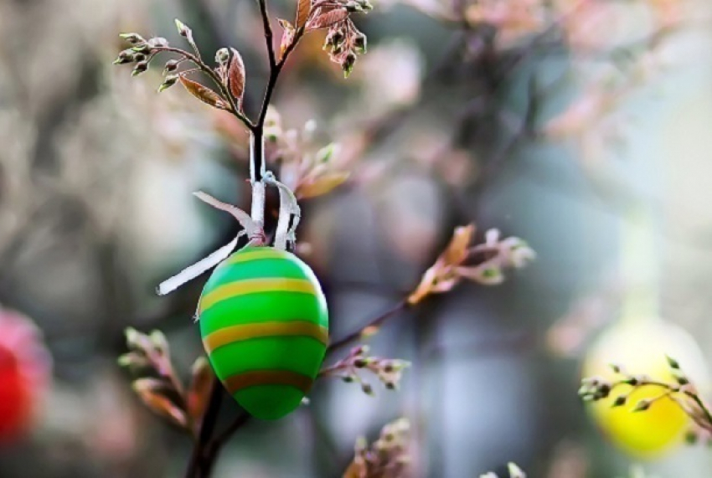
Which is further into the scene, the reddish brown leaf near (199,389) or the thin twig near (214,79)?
reddish brown leaf
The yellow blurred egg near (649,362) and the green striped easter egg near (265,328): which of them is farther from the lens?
yellow blurred egg
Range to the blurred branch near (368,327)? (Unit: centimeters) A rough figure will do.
56
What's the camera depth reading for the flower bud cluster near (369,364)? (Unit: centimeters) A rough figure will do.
51
